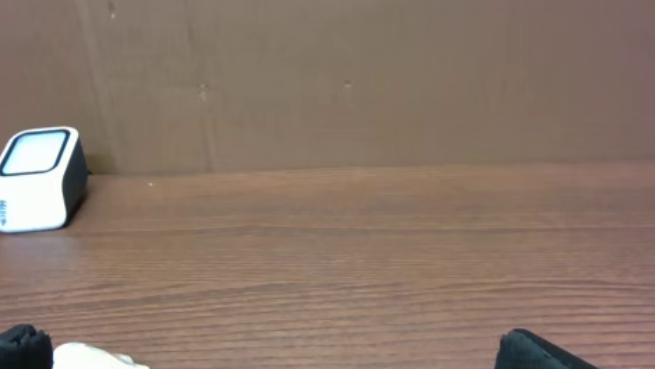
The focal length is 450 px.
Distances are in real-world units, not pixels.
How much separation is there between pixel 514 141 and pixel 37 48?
0.643 metres

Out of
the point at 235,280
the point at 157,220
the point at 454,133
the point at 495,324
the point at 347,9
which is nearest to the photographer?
the point at 495,324

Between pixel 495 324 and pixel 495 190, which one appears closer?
pixel 495 324

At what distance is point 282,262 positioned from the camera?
432 mm

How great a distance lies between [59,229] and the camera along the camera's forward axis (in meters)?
0.497

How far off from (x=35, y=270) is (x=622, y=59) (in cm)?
70.2

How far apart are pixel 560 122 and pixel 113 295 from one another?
0.564m

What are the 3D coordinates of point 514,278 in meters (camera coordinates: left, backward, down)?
(-0.159, -0.405, 0.081)

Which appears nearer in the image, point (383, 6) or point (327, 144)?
point (383, 6)

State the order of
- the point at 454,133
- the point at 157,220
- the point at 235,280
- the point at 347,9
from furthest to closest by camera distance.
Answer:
the point at 454,133 → the point at 347,9 → the point at 157,220 → the point at 235,280

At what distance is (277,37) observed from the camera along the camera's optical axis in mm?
559

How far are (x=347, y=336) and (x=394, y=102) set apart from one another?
13.38 inches

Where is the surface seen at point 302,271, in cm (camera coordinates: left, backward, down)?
(2.4, -41.8, 8.0)

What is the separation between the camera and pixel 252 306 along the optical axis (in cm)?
37.7

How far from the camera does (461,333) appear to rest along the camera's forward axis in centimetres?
34.8

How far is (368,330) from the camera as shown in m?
0.351

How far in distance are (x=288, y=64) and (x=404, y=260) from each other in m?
0.291

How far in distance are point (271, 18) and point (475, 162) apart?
0.328m

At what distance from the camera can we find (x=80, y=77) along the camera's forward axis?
1.900 ft

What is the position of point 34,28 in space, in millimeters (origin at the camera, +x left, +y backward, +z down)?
(382, -551, -203)

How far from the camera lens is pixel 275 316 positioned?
366 mm

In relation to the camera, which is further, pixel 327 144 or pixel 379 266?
pixel 327 144

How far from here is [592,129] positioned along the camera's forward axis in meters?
0.613
